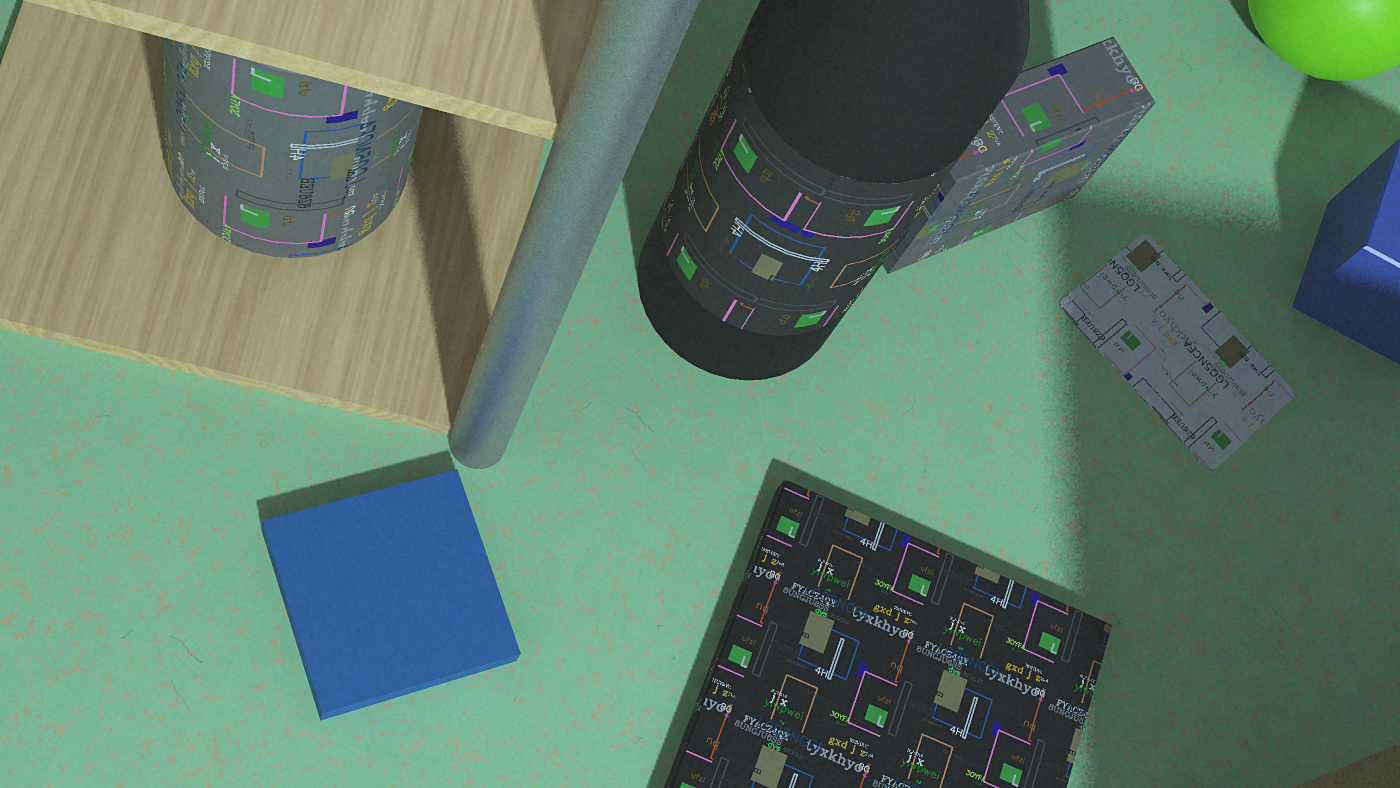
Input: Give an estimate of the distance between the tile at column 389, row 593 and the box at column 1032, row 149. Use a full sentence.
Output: The tile at column 389, row 593 and the box at column 1032, row 149 are 26.9 cm apart.
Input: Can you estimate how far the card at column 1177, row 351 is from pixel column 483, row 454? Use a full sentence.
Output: The direct distance between pixel column 483, row 454 and the card at column 1177, row 351 works out to 27.7 cm.
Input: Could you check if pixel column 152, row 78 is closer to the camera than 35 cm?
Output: No
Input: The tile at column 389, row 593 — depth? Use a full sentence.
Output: The tile at column 389, row 593 appears at a camera distance of 65.7 cm.
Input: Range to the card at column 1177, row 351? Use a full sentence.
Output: The depth at the card at column 1177, row 351 is 77.8 cm.
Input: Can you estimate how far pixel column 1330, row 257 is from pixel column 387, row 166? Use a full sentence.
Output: As the crow flies, pixel column 387, row 166 to pixel column 1330, row 257 is 36.8 cm.
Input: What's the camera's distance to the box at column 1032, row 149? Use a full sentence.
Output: The box at column 1032, row 149 appears at a camera distance of 70.7 cm.
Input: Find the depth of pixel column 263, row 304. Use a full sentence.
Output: Looking through the camera, pixel column 263, row 304 is about 68.7 cm away.
